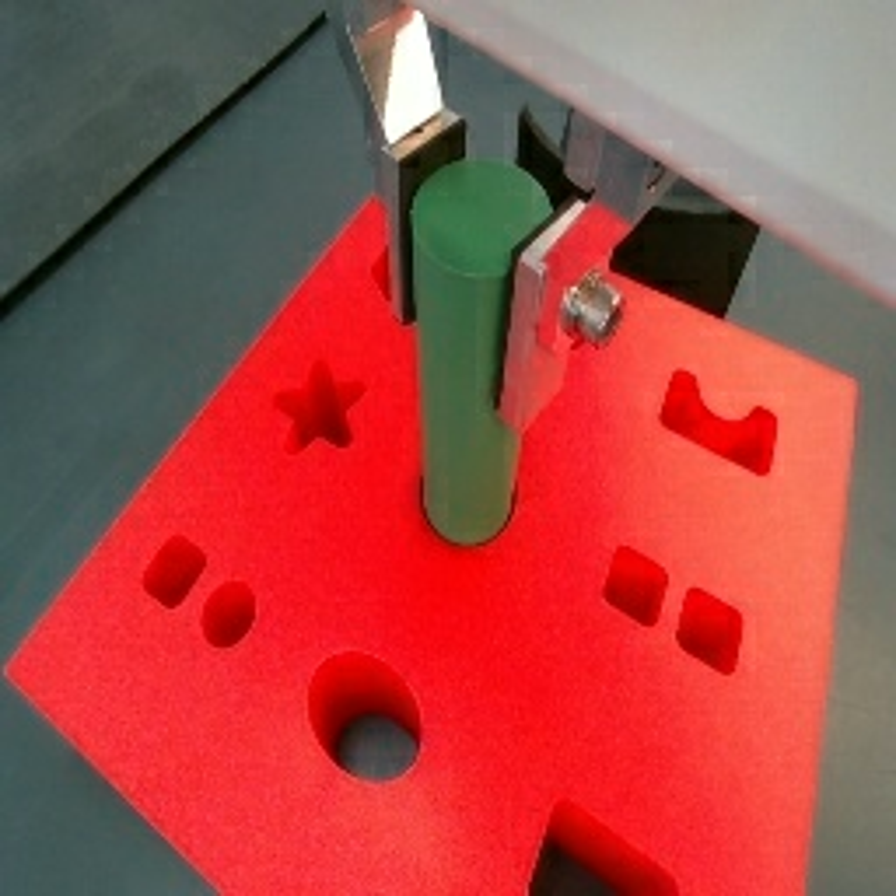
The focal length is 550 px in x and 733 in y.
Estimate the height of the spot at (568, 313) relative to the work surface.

0.139 metres

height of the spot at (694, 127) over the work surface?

0.180 metres

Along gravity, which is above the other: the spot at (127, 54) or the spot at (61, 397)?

the spot at (127, 54)

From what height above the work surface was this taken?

0.216 metres

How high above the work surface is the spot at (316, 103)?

0.000 metres

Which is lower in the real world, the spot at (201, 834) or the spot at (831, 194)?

the spot at (201, 834)

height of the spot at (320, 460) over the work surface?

0.049 metres

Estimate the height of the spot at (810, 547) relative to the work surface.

0.050 metres

